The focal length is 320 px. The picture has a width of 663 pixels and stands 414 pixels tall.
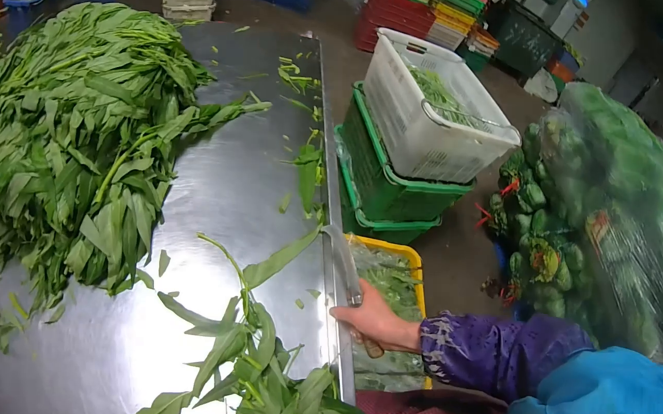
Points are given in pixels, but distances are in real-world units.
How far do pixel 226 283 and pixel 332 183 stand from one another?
0.26 meters

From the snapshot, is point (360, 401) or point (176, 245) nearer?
point (176, 245)

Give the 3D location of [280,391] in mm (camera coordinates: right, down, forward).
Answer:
(-67, 240, 362)

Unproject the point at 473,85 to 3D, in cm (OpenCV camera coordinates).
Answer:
(56.2, -48.9, 111.7)

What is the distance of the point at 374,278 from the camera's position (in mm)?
1121

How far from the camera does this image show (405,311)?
106.0cm

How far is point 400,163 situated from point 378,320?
72.7cm

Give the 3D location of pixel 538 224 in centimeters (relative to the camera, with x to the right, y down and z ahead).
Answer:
(97.9, 7.8, 127.9)

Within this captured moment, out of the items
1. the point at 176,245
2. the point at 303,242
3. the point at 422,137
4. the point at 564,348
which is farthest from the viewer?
the point at 422,137

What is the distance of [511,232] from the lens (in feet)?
5.11

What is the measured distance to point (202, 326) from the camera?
39.4 cm

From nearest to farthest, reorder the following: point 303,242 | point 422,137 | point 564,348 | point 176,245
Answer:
point 564,348 < point 176,245 < point 303,242 < point 422,137

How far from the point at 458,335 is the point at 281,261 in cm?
29.2

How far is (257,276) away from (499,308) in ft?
4.90

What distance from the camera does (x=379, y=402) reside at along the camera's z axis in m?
0.54

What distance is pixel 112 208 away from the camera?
0.39 m

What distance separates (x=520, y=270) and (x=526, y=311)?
0.22 m

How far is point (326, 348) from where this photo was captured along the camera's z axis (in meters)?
0.45

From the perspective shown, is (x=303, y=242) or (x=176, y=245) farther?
(x=303, y=242)

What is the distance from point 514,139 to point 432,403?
2.863 ft

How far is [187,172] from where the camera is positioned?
1.809 ft

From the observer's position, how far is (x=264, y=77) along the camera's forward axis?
0.77 metres
